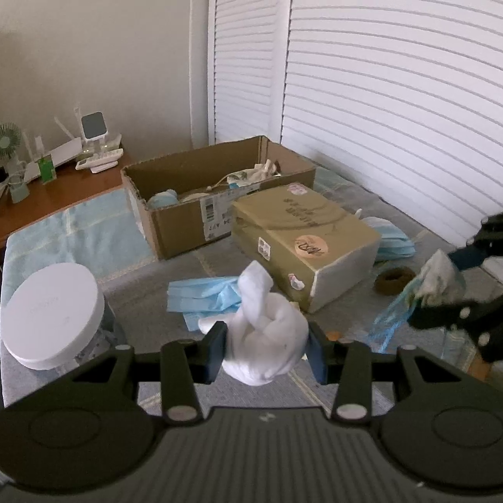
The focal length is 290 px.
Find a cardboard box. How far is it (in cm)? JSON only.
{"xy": [316, 250], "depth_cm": 24.4}
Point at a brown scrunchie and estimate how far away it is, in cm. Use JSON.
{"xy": [391, 281], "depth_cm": 27.7}
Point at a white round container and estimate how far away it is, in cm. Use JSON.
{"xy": [58, 320], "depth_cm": 16.4}
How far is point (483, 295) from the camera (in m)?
0.29
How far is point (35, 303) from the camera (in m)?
0.17
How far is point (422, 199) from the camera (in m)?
0.40
